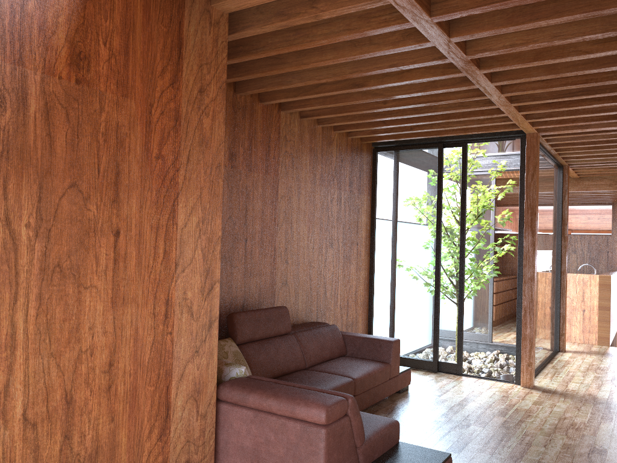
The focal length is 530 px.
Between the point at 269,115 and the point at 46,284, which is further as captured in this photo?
the point at 269,115

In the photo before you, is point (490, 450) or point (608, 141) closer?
point (490, 450)

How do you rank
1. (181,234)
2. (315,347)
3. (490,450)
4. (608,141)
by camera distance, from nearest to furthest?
(181,234) → (490,450) → (315,347) → (608,141)

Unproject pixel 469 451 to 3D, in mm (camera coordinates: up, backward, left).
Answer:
(-1319, -3244, -922)

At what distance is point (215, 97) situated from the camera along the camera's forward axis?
8.01 feet

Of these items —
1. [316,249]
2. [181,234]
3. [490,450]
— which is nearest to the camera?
[181,234]

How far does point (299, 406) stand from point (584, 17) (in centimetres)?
215

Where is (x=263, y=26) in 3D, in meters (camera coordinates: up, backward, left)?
(1.03, -2.63, 0.26)

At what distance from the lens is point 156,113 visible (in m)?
2.15

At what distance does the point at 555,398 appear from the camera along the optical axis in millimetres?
4485

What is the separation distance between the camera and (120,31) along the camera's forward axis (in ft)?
6.57

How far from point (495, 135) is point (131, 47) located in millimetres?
3814

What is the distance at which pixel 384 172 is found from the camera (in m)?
5.64

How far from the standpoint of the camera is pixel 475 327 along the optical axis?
281 inches

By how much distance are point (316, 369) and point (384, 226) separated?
2113 millimetres

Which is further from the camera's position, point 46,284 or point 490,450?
point 490,450

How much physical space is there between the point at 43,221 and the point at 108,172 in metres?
0.31

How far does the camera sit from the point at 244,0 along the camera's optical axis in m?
2.35

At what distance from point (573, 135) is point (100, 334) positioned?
4464 mm

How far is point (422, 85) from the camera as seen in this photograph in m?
3.67

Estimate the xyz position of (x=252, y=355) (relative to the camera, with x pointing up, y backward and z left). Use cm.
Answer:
(-80, -353, 43)

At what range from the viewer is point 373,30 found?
2.63m

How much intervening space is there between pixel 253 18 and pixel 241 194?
4.84 feet
